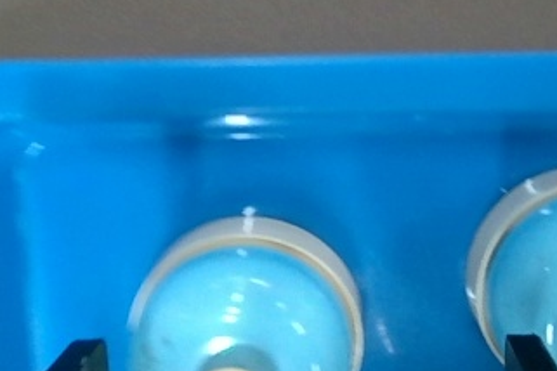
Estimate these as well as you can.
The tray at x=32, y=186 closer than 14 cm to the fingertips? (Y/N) Y
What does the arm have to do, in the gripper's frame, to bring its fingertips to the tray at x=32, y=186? left by 7.9 cm, up by 3.3 cm and forward by 3.1 cm
